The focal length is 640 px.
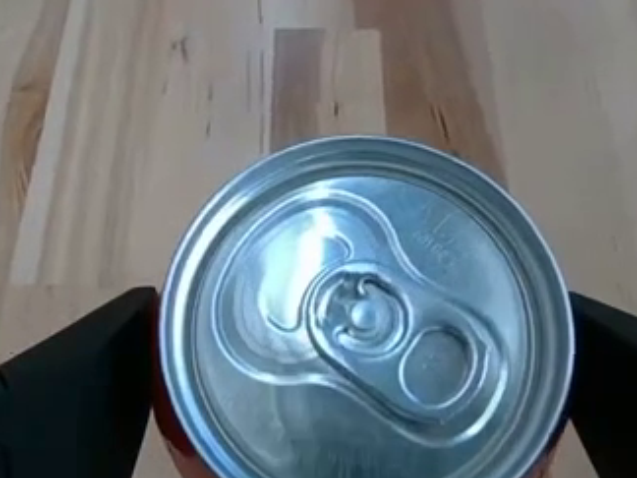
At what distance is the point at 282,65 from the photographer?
0.255 metres

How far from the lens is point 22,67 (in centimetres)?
25.3

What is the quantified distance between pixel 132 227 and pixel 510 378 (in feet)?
0.561

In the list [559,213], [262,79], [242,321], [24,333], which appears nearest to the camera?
[242,321]

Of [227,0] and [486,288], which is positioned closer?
[486,288]

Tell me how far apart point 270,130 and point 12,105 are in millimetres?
102

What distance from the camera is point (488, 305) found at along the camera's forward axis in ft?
0.280

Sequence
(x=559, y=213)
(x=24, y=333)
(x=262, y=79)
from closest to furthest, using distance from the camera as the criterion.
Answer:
(x=24, y=333) → (x=559, y=213) → (x=262, y=79)

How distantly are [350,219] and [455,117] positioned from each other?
17.2 cm

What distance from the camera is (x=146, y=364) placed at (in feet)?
0.308

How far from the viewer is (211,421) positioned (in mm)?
78

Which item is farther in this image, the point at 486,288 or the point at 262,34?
the point at 262,34

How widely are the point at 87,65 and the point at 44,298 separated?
98 mm

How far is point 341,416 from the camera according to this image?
0.079 metres

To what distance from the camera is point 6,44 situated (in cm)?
25.7

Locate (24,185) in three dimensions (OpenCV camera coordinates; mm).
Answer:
(-108, -20, 231)

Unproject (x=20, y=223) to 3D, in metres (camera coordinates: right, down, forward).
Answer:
(-0.107, -0.006, 0.225)

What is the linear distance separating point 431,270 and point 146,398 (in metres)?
0.046

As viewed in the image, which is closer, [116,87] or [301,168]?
[301,168]

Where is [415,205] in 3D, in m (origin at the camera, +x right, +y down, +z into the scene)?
(0.014, -0.005, 0.090)

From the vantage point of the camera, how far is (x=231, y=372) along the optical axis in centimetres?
8.0

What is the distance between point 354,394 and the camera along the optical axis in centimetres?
8.0

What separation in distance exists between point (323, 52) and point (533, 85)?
86 mm
